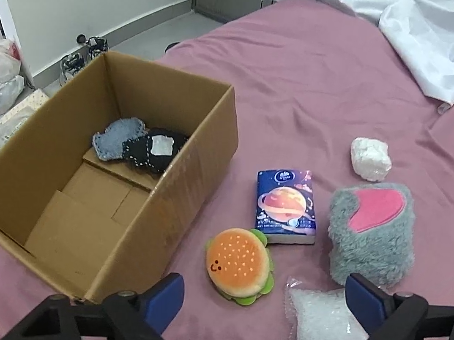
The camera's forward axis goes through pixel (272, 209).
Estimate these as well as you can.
Q1. position of the blue tissue pack wrt camera, x right, y down, z forward, units centimeters?
A1. (1.8, 0.3, 26.9)

Q2. What is the position of the burger plush in centimeters, measured from the camera along the axes x right, y down, z forward?
A2. (-2.1, 4.8, 23.5)

Q3. Determine the 3D coordinates of the white wad in the camera frame, defined as x right, y down, z forward, and express them in centimeters.
A3. (10.4, -4.5, 30.0)

